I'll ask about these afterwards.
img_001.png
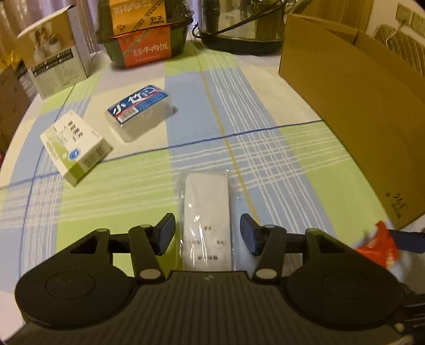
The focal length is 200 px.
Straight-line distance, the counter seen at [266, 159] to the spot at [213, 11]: 34.7 centimeters.
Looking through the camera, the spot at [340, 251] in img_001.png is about 6.9 centimeters away.
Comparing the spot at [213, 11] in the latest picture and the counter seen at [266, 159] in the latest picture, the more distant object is the spot at [213, 11] in the latest picture.
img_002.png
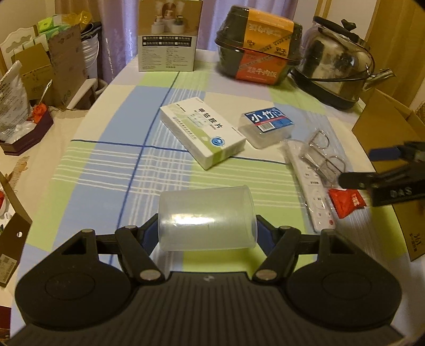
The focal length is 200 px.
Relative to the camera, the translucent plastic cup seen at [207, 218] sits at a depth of 13.2 centimeters.
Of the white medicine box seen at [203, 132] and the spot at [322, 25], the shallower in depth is the white medicine box seen at [203, 132].
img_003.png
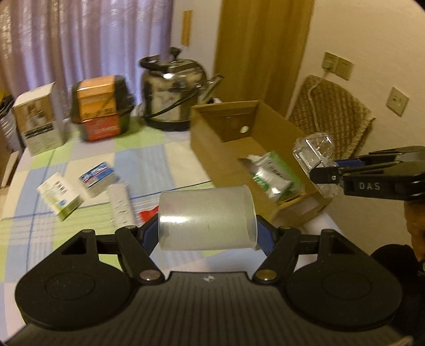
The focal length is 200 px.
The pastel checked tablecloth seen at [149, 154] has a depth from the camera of 51.6 centimeters.
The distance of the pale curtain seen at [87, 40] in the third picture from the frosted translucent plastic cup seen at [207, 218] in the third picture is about 156.2 centimeters.
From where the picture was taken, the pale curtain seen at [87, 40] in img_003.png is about 100.0 centimeters away.
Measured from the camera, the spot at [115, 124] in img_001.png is 22.5 centimeters away.
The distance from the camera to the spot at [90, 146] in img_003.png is 51.4 centimeters.
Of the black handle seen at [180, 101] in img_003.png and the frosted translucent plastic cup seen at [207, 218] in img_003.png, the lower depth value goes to the frosted translucent plastic cup.
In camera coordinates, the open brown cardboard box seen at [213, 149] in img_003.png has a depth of 40.9 centimeters.
